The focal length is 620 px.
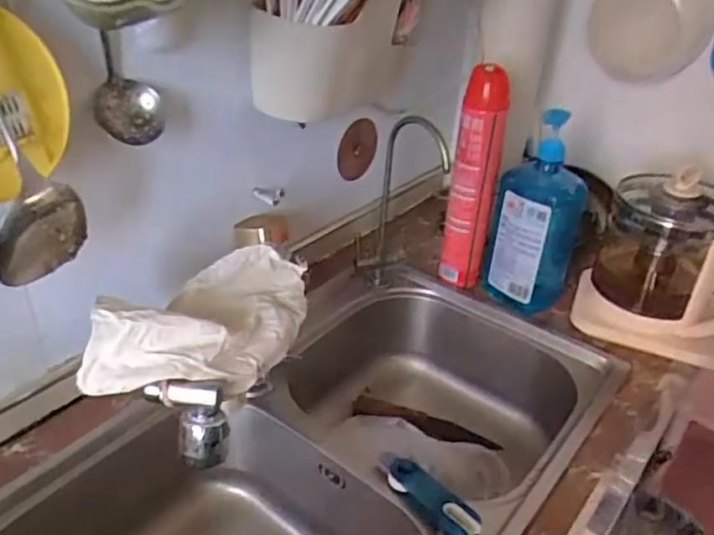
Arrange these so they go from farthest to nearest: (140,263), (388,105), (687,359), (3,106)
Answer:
1. (388,105)
2. (687,359)
3. (140,263)
4. (3,106)

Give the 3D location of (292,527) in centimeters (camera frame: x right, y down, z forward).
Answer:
(-8.1, 32.5, 77.0)

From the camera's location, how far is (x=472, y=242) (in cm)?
95.9

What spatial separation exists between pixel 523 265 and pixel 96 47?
2.024ft

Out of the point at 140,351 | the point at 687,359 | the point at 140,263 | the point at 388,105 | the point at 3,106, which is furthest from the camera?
the point at 388,105

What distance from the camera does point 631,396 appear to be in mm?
805

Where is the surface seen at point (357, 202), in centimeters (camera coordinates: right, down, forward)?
(-0.1, -11.3, 107.6)

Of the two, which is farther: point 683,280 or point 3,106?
point 683,280

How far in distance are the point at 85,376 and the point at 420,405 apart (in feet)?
1.75

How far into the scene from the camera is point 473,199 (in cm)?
90.2

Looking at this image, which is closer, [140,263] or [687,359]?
[140,263]

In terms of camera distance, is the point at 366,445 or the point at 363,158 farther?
the point at 363,158

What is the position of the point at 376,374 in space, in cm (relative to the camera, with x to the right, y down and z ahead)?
(3.1, 17.3, 100.6)

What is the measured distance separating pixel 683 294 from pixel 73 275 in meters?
0.78

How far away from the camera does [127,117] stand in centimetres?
65.3

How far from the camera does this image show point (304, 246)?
3.311 ft

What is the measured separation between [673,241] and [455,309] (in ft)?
0.99

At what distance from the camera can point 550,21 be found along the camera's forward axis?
971 millimetres

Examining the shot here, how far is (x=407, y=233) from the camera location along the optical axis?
1.21m

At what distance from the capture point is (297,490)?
841 millimetres

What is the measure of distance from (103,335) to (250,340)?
139 mm

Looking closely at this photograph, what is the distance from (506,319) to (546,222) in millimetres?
159

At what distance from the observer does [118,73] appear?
655 mm
